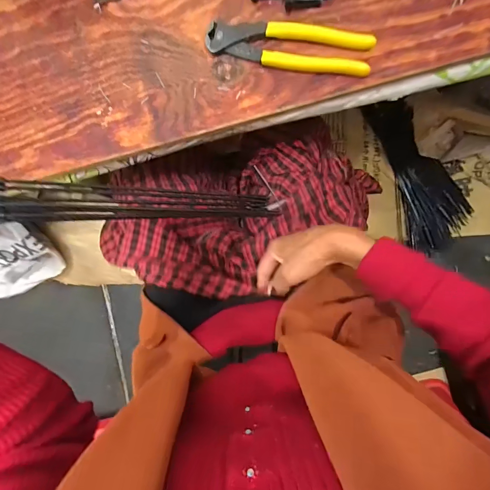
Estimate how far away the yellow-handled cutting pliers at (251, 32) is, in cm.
32.6
